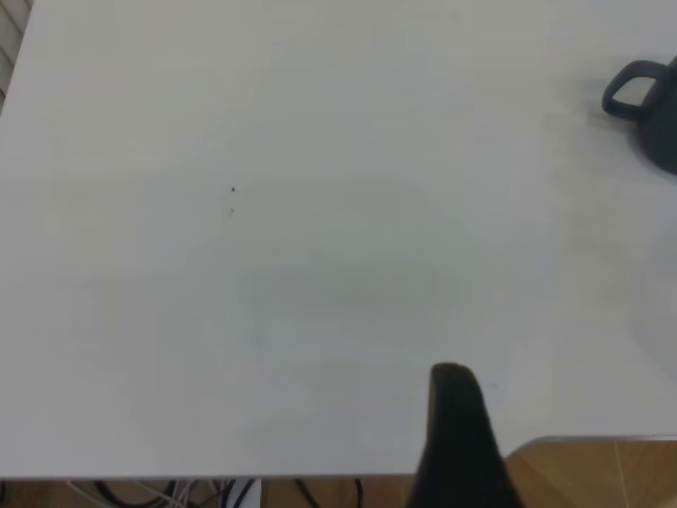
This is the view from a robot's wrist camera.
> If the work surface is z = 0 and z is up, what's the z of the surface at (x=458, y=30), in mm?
about 0mm
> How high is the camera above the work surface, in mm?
about 471mm
